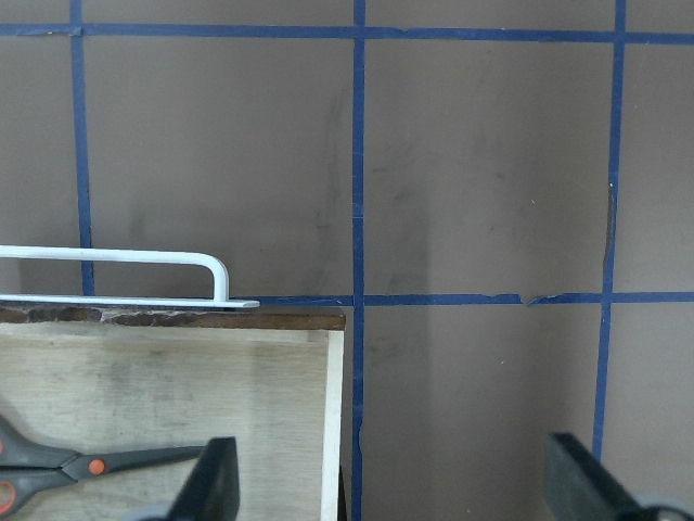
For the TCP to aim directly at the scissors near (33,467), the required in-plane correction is 22.7 cm to the left and 9.8 cm down.
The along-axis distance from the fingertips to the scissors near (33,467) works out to 17.1 cm.
